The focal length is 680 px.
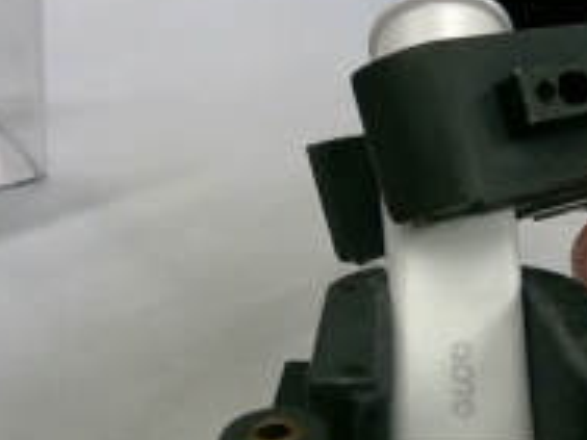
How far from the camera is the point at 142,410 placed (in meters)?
0.200

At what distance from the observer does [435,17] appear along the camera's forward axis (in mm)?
100

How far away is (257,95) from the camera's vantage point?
0.361 meters

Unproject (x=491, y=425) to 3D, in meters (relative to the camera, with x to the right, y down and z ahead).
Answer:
(0.025, 0.026, 0.082)

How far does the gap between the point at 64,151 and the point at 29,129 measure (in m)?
0.035

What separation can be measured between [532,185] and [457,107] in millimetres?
14

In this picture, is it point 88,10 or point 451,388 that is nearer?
point 451,388

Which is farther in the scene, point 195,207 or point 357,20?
point 357,20

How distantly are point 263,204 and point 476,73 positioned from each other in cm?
21.0

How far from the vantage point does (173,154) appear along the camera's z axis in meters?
0.305

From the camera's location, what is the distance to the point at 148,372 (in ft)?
0.692

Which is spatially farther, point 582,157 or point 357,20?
point 357,20

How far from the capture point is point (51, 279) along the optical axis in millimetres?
234

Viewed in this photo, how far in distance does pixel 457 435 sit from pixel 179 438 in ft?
0.420

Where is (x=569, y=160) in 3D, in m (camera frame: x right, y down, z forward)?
(0.035, -0.008, 0.083)

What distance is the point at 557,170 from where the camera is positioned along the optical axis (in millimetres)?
83

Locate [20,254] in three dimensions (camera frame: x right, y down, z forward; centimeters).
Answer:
(-8.9, 1.2, 24.1)

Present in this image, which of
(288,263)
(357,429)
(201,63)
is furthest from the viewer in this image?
(201,63)

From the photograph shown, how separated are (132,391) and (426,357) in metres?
0.138

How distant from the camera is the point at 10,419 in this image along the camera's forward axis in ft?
0.627

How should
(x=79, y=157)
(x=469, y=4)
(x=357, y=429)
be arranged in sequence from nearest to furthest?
(x=357, y=429)
(x=469, y=4)
(x=79, y=157)

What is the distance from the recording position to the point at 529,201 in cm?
9.0
